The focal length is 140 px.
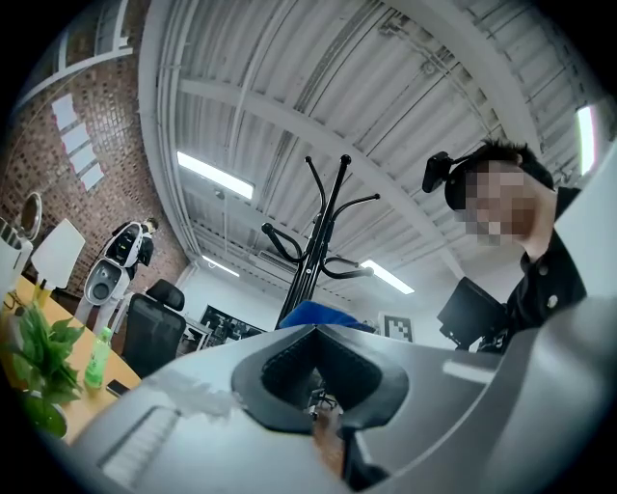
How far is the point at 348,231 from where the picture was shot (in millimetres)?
2356

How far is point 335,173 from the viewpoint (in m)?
1.679

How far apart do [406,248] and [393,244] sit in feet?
0.822

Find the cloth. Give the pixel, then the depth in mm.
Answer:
(317, 314), 225 mm

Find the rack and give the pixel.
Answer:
[323, 227]

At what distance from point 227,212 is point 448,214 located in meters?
3.475

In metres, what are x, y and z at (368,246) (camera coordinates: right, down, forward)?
(0.944, -0.110, 2.501)

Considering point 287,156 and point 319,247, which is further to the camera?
point 287,156

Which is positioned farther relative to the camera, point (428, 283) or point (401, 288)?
point (428, 283)

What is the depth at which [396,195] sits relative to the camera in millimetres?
1425

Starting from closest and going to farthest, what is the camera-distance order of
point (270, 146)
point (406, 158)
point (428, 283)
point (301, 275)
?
1. point (301, 275)
2. point (406, 158)
3. point (270, 146)
4. point (428, 283)

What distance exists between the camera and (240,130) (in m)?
1.421

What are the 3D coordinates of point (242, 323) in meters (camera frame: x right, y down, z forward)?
(-2.397, 2.330, 4.205)

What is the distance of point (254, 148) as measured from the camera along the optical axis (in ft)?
5.245

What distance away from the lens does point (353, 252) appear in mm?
2730

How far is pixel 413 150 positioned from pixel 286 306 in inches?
73.65

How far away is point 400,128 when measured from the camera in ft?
3.530

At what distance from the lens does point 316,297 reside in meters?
4.235

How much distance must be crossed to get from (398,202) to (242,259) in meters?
3.595
